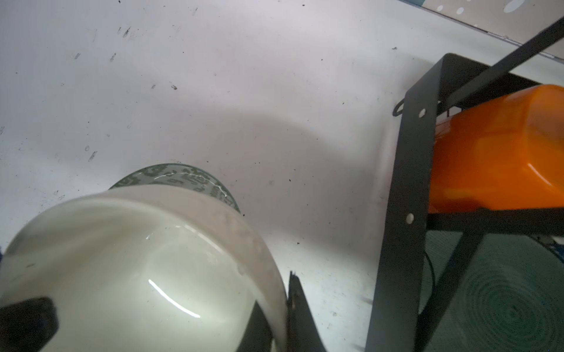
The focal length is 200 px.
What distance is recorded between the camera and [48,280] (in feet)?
0.281

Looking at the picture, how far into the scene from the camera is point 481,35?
0.293 meters

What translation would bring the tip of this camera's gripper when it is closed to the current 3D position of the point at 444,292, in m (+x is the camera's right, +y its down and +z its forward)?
(0.100, 0.018, 0.026)

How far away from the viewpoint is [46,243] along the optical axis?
0.076 m

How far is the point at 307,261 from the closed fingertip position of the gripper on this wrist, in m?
0.113

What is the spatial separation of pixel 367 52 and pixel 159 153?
0.287 meters

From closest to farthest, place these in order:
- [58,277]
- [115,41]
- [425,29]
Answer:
[58,277] → [115,41] → [425,29]

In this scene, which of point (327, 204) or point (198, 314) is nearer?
point (198, 314)

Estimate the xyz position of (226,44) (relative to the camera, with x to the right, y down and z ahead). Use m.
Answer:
(-0.070, -0.155, 0.256)

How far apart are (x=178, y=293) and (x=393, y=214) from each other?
6.92 inches

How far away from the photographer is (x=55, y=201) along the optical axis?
7.68 inches

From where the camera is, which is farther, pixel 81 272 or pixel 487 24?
pixel 487 24

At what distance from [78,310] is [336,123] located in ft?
0.815

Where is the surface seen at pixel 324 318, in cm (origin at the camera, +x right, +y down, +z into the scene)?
(4.1, 12.9, 18.8)

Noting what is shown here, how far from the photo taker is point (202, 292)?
0.115 metres

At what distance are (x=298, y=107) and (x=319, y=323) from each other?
0.215 meters

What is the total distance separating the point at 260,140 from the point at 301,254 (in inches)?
4.86

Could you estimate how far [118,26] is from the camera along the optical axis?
0.821 ft

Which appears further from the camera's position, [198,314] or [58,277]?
[198,314]

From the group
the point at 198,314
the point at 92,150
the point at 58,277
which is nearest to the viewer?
the point at 58,277

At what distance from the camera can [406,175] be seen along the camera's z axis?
6.98 inches

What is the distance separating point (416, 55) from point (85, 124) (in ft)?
1.371

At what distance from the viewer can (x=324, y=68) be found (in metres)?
0.258

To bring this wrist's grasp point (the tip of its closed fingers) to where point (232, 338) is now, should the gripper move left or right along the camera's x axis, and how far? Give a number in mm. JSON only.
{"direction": "left", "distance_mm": 26}

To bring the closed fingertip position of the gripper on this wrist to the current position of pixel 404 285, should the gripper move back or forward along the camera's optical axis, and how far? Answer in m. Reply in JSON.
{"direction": "forward", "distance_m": 0.048}

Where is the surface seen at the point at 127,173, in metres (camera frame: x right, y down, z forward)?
(-0.161, 0.000, 0.207)

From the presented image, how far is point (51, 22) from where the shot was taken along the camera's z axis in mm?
244
